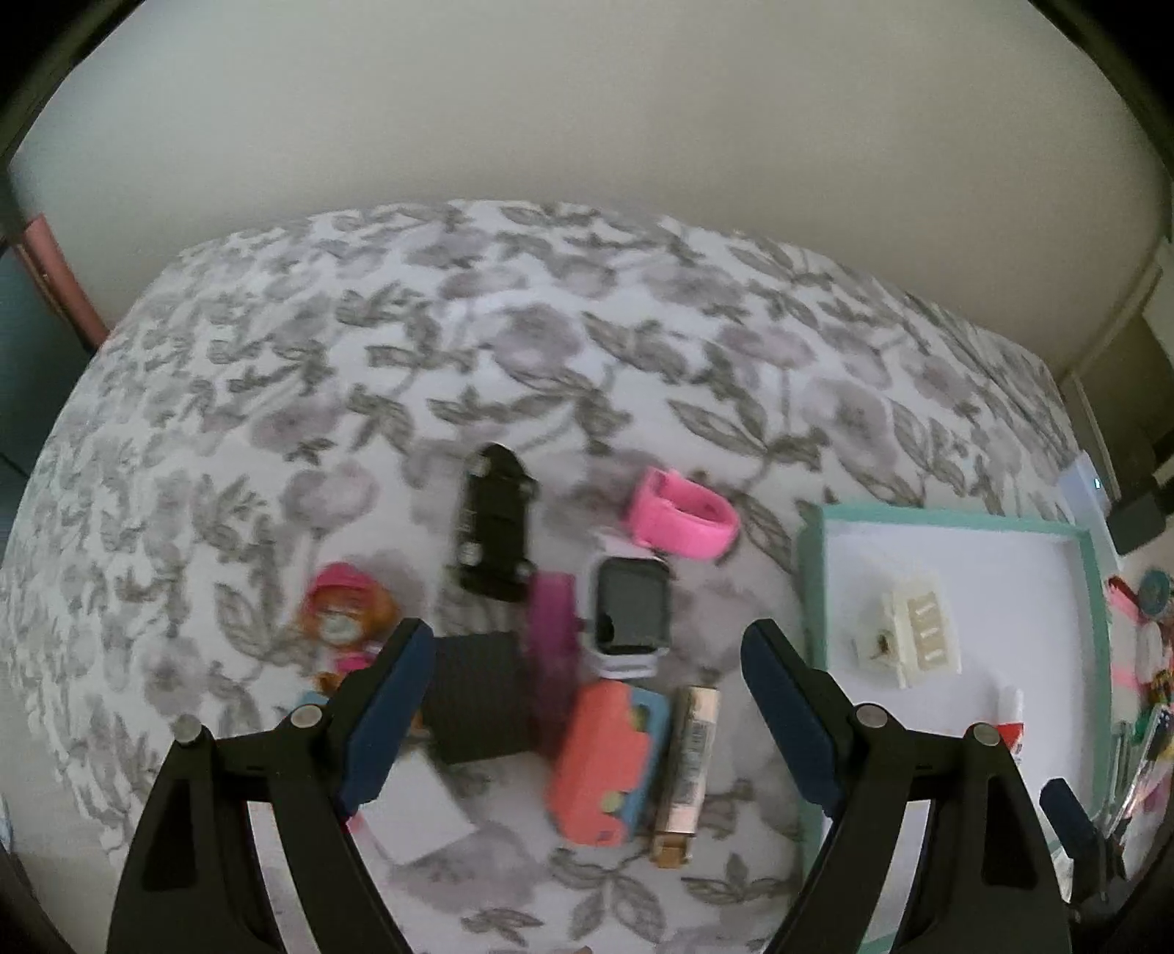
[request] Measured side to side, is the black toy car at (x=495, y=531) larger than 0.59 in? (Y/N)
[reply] Y
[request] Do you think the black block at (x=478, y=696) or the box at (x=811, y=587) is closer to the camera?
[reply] black block
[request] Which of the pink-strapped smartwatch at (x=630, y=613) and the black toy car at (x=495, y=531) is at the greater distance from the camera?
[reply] black toy car
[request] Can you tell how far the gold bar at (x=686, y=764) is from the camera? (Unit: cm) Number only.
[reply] 15.7
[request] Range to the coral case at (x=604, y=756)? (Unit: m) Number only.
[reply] 0.154
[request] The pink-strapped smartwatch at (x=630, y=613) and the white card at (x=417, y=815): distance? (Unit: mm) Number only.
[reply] 122
